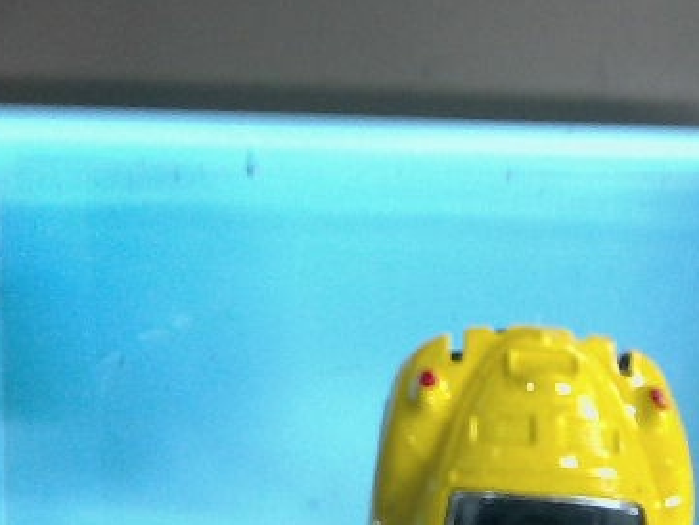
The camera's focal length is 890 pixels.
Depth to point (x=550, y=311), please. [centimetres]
approx. 28.5 cm
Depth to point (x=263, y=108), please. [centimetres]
approx. 28.7 cm
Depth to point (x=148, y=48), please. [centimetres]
approx. 28.7 cm
